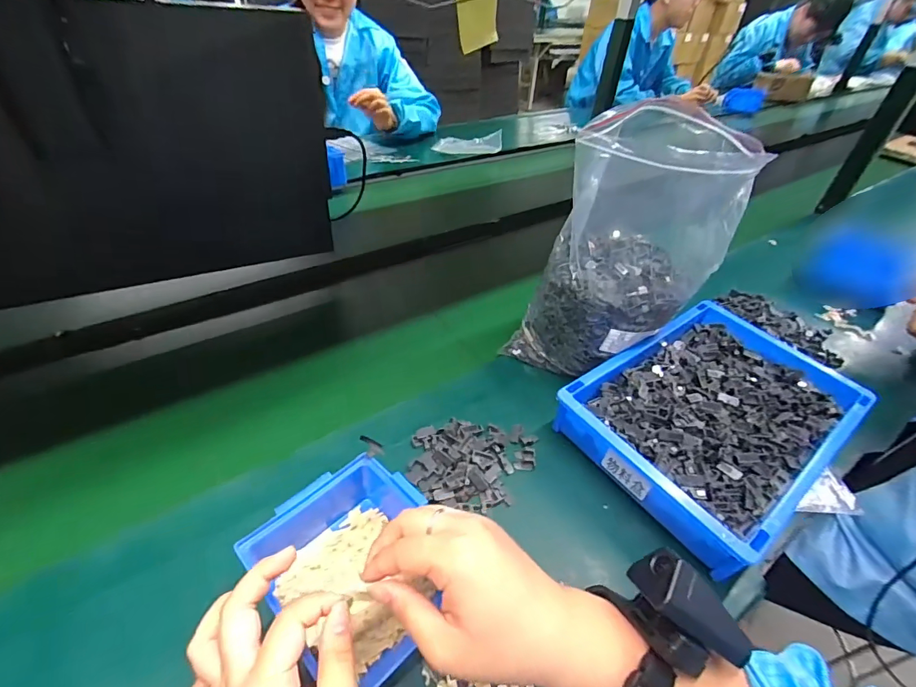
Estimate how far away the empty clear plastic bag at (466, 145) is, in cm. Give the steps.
Edges: (431, 149), (502, 138)
True size ≈ 21.1 cm
Size in the image = √((502 - 431)² + (149 - 138)²) = 72 px
Focal length ≈ 440 px
Depth = focal length × true size / size in the image = 440 × 21.1 / 72 = 128.9 cm
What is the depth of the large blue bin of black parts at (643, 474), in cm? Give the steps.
Edges: (563, 386), (756, 564)
True size ≈ 29.7 cm
Size in the image = √((756 - 563)² + (564 - 386)²) = 263 px
Depth = focal length × true size / size in the image = 440 × 29.7 / 263 = 49.7 cm
